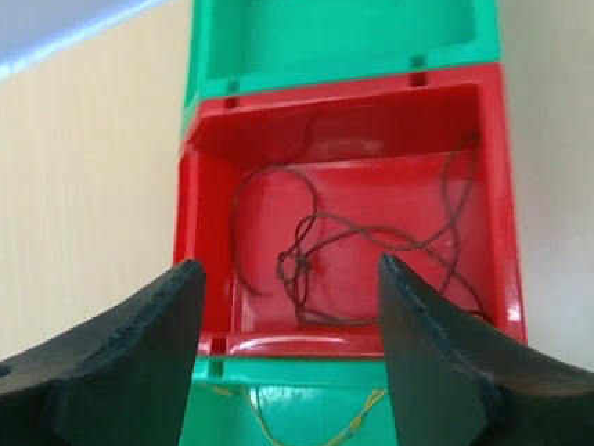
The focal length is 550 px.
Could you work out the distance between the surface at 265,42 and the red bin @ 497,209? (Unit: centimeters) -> Best guess: 19.9 centimeters.
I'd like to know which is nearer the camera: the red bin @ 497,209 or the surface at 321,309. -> It looks like the red bin @ 497,209 is nearer.
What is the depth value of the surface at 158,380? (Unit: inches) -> Approximately 4.3 inches.
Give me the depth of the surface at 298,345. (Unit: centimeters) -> Somewhere near 22.1 centimeters.
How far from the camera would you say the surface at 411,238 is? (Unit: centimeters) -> About 29.2 centimeters.
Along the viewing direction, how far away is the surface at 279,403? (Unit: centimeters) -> About 29.5 centimeters from the camera.
